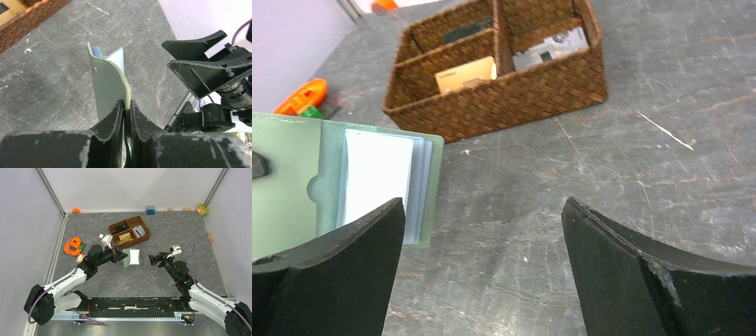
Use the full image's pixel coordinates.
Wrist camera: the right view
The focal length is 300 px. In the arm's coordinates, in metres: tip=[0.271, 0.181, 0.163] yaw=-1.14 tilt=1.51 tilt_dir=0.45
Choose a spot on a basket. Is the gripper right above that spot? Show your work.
Basket: at (466, 73)
Spot straight below the gripper: (548, 282)
Offset right in the picture ≈ -0.070 m
Offset up in the picture ≈ 0.272 m
Picture right, in the arm's axes = (cos(yaw), sin(yaw)) = (cos(-1.14), sin(-1.14)) = (0.418, -0.909)
Picture up, in the arm's axes = (-sin(yaw), cos(yaw)) = (0.909, 0.418)
Move = offset right · picture right + offset up · picture up = -0.070 · (0.418, -0.909) + 0.272 · (0.909, 0.418) = (0.218, 0.177) m
New position = tip + move = (0.271, 0.181) + (0.218, 0.177) = (0.489, 0.358) m
Length of the move = √(0.218² + 0.177²) = 0.281 m
Lined up (within 0.02 m)? 0.281 ≥ 0.02, so no
